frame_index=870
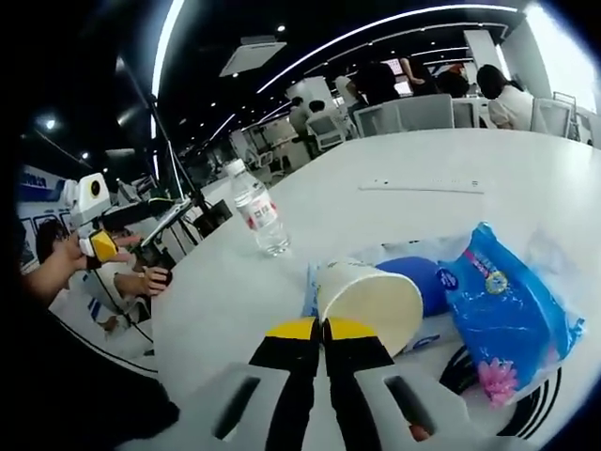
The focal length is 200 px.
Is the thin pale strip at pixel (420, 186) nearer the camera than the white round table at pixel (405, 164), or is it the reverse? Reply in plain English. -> The thin pale strip, I think.
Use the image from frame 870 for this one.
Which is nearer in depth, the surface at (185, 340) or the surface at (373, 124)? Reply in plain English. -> Closer: the surface at (185, 340)
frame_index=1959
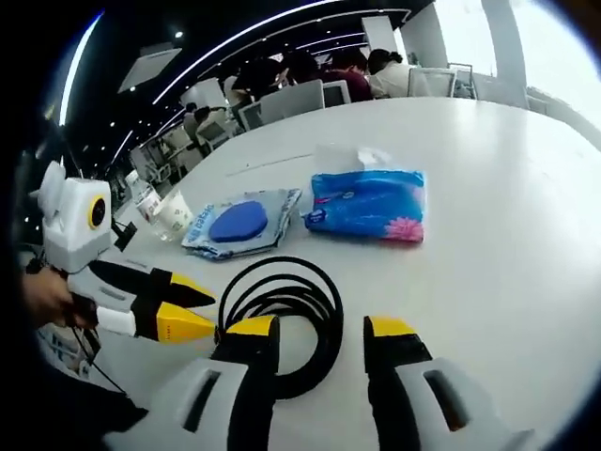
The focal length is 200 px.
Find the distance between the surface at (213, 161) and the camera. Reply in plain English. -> Approximately 78.2 cm.
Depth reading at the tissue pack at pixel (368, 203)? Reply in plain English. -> Roughly 20.3 cm.
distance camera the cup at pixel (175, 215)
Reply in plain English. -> Its depth is about 29.9 cm.
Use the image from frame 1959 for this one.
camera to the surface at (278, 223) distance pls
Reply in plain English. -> About 26.2 cm from the camera.
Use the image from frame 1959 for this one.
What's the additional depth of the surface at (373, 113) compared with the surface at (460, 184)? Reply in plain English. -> My estimate is 38.3 cm.
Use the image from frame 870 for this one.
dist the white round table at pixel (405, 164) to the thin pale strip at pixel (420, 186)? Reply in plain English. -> Looks like 16.6 cm.
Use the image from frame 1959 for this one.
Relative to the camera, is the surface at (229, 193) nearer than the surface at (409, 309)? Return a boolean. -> False
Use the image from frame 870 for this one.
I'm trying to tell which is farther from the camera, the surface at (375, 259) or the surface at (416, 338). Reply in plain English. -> Farther: the surface at (375, 259)
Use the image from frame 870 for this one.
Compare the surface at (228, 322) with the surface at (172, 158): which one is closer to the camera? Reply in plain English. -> It's the surface at (228, 322).
